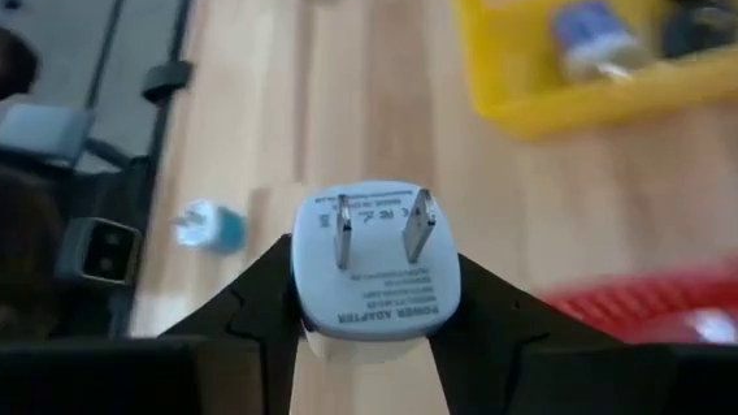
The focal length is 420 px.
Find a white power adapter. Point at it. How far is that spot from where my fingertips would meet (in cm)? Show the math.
Where the fingertips would meet: pixel (362, 255), depth ≈ 10.9 cm
White power adapter: pixel (377, 259), depth ≈ 7.2 cm
Forward = object depth - fingertip depth = 7.2 - 10.9 = -3.7 cm
Right of the fingertips ≈ -0.1 cm
Down from the fingertips ≈ -0.5 cm
Straight-line distance = sqrt(forward^2 + right^2 + down^2) = sqrt((-3.7)^2 + (-0.1)^2 + (-0.5)^2) = 3.7 cm
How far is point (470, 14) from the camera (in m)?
0.228
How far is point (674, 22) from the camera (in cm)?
18.9
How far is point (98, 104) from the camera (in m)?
1.920
